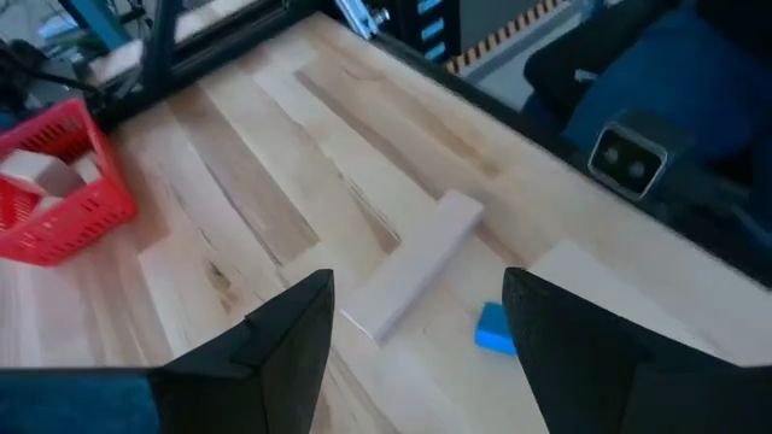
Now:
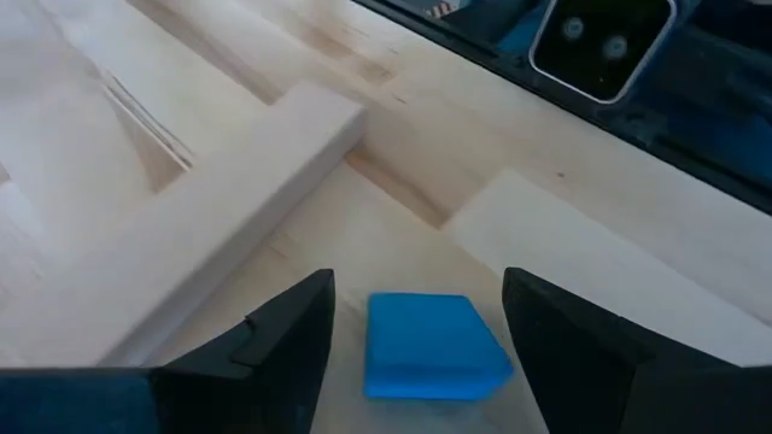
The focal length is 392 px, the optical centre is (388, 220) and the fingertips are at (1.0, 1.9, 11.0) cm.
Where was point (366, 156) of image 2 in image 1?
[484, 229]
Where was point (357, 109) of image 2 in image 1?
[480, 208]
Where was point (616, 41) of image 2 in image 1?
[639, 165]
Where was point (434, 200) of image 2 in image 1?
[521, 258]
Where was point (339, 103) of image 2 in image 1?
[471, 204]
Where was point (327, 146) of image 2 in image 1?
[465, 229]
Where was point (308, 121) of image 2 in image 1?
[455, 215]
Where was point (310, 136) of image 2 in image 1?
[457, 225]
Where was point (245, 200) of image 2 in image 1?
[429, 261]
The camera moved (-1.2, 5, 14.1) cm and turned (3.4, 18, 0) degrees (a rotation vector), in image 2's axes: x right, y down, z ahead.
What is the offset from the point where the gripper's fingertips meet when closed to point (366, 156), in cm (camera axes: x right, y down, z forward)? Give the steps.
Same point in image 1: (484, 229)
Lens distortion: small
Without the rotation = (484, 229) rotated by (-3.4, -18, 0) degrees = (359, 252)
Parallax in y = 252 - 156 = 96 px
Pixels from centre = 252 - 220 = 32 px
Depth = (focal length * move down - pixels from centre * move ahead) / parallax = (392 * 5 - 32 * 14.1) / 96 = (1960 - 451.2) / 96 = 1508.8 / 96 = 15.7 cm
Right of the camera = (x - centre x) * depth / focal length = (366 - 388) * 15.7 / 392 = -0.9 cm
Down from the camera = (y - centre y) * depth / focal length = (156 - 220) * 15.7 / 392 = -2.6 cm
Offset = (right, down, depth) - fingertips = (-0.9, -2.6, 15.7) - (1.0, 1.9, 11.0) = (-1.9, -4.5, 4.7) cm
Between the fingers? no
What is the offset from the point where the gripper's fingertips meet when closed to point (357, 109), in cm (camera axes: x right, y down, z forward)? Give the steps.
Same point in image 1: (480, 208)
Lens distortion: small
Without the rotation = (480, 208) rotated by (-3.4, -18, 0) degrees = (355, 231)
Parallax in y = 231 - 109 = 122 px
Pixels from centre = 231 - 220 = 11 px
Depth = (focal length * move down - pixels from centre * move ahead) / parallax = (392 * 5 - 11 * 14.1) / 122 = (1960 - 155.1) / 122 = 1804.9 / 122 = 14.8 cm
Right of the camera = (x - centre x) * depth / focal length = (357 - 388) * 14.8 / 392 = -1.2 cm
Down from the camera = (y - centre y) * depth / focal length = (109 - 220) * 14.8 / 392 = -4.2 cm
Offset = (right, down, depth) - fingertips = (-1.2, -4.2, 14.8) - (1.0, 1.9, 11.0) = (-2.2, -6.1, 3.8) cm
Between the fingers? no
